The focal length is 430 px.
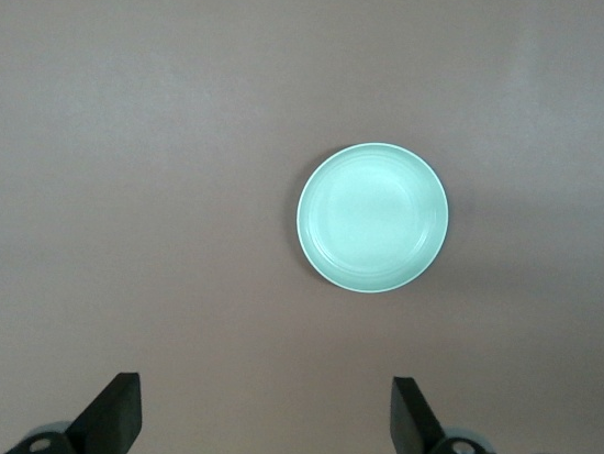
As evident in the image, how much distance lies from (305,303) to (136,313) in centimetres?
24.3

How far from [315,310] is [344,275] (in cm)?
6.8

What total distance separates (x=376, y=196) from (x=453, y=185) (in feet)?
0.35

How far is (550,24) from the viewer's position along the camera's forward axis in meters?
0.55

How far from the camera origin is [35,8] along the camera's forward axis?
529 millimetres

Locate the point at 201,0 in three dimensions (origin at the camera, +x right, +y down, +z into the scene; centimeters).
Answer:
(-12.6, -28.3, 53.4)

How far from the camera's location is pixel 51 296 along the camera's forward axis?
593 mm

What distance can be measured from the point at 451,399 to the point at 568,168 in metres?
0.37

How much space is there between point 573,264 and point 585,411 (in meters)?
0.24

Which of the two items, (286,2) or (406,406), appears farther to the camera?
(286,2)

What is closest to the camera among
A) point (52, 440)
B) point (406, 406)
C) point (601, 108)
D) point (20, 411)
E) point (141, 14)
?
point (52, 440)

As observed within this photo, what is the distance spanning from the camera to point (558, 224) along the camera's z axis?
59.6 cm

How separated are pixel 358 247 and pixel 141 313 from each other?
1.060 ft

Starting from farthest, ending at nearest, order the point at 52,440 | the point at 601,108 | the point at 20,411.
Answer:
the point at 20,411, the point at 601,108, the point at 52,440

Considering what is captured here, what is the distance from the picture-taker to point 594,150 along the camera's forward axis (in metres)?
0.58

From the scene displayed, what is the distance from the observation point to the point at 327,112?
22.11 inches

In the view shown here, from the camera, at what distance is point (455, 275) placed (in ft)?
1.99

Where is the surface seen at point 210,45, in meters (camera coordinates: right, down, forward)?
(-0.117, -0.231, 0.543)

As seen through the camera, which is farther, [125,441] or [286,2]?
[286,2]

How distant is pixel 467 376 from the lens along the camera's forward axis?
0.63 metres

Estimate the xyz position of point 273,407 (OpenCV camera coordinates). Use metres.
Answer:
(-0.042, 0.271, 0.632)

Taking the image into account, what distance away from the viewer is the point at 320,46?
547 millimetres
